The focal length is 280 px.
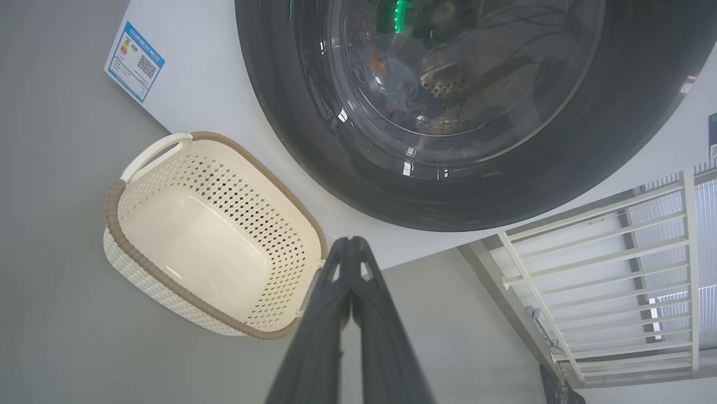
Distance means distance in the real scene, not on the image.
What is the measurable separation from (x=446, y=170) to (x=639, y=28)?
0.23 m

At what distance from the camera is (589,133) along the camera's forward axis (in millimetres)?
291

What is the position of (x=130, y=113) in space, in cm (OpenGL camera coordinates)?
(-37.5, 13.5, -44.5)

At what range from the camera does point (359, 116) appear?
385 millimetres

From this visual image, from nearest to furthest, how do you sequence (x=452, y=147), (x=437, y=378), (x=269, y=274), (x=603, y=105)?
(x=603, y=105) → (x=452, y=147) → (x=269, y=274) → (x=437, y=378)

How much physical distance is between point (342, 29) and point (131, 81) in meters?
0.34

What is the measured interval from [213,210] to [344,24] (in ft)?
1.23

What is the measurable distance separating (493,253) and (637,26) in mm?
1561

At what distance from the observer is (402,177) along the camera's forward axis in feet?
1.28

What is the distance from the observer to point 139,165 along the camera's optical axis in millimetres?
300

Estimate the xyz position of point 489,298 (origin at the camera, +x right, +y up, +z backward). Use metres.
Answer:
(0.694, -0.548, -1.455)

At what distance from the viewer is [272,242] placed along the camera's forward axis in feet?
1.72

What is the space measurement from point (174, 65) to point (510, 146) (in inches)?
18.40

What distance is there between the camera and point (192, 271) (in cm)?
42.9

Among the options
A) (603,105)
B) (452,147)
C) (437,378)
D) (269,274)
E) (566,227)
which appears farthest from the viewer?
(566,227)

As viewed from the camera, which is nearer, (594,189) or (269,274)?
(594,189)

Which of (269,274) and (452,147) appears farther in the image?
(269,274)

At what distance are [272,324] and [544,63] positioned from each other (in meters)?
0.47

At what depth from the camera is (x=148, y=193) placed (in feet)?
1.30

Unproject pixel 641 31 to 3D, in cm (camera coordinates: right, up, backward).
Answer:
(25.5, 14.8, -23.4)

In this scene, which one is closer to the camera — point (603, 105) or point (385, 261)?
point (603, 105)

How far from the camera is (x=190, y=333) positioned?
1.264ft

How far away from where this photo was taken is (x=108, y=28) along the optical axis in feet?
1.52
